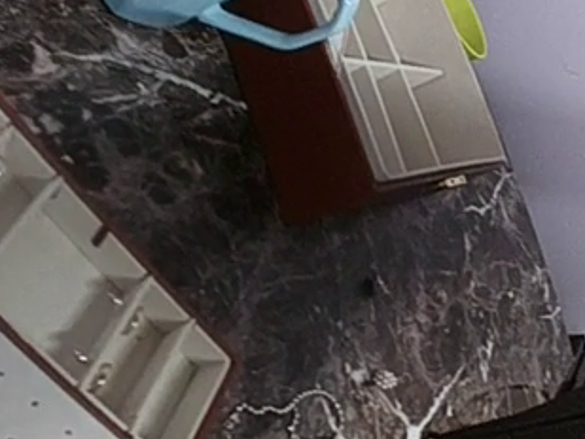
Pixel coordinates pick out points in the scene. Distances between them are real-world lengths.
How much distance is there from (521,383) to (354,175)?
1.134ft

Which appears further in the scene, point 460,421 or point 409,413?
point 460,421

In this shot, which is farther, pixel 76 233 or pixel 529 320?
pixel 529 320

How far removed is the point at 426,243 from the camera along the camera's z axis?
18.90 inches

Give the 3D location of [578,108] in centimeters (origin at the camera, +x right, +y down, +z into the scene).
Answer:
(35.6, -13.5, 74.8)

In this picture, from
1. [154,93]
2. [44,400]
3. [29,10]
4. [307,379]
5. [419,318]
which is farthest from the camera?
[419,318]

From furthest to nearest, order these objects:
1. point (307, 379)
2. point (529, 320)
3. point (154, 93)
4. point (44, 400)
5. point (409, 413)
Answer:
point (529, 320), point (409, 413), point (307, 379), point (154, 93), point (44, 400)

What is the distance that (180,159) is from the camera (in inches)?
11.81

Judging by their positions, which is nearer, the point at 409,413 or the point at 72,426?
the point at 72,426

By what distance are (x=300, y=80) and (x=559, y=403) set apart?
0.203 meters

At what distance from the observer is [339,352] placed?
35.3cm

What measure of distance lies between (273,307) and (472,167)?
0.188 metres

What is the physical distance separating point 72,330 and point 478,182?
0.477 meters

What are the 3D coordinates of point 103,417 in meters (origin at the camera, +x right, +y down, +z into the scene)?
(-0.061, 0.065, 0.201)

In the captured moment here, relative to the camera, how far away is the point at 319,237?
370mm

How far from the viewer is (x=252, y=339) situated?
30.1cm

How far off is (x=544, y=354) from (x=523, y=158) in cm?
27.5

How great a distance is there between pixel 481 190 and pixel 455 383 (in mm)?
233

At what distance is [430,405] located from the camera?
0.415m

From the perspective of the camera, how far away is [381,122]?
15.77 inches

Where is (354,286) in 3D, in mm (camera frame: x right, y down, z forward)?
(37, 40, 385)

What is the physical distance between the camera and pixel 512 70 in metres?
0.787

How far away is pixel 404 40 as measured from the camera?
0.530 metres
